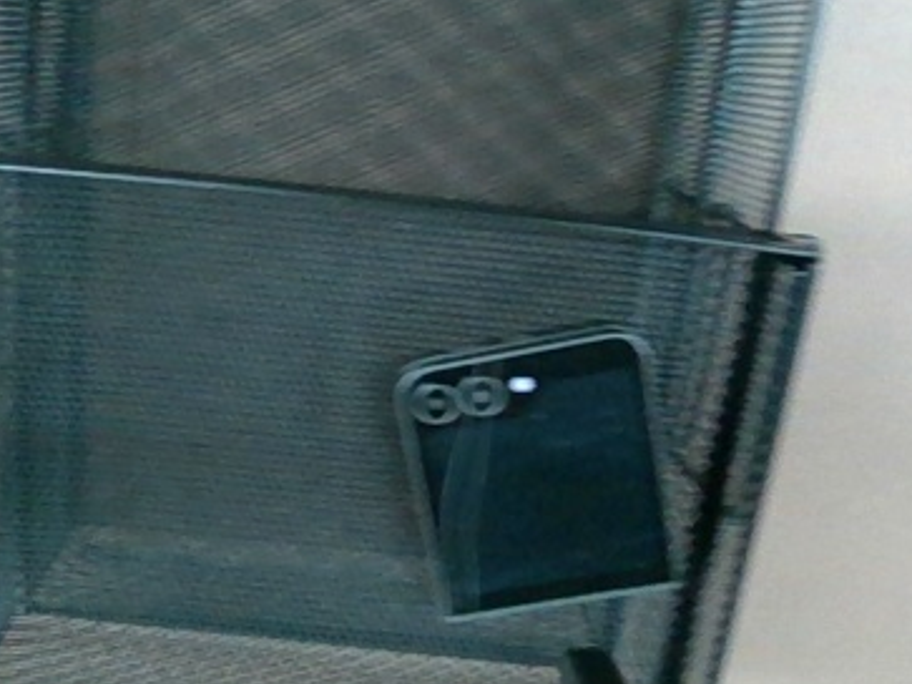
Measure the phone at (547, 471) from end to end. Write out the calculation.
True size ≈ 7.0 cm
Edges: (416, 495), (654, 453)
Size in pixels = √((654 − 416)² + (495 − 453)²) = 242 px
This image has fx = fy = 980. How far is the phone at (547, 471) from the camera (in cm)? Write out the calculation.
Depth = focal length × true size ÷ size in pixels = 980 × 7.0 ÷ 242 = 28.3 cm
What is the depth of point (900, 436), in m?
0.429
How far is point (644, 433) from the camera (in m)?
0.280
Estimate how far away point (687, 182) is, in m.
0.372
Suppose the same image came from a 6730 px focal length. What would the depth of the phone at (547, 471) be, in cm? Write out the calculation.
Depth = focal length × true size ÷ size in pixels = 6730 × 7.0 ÷ 242 = 194.7 cm
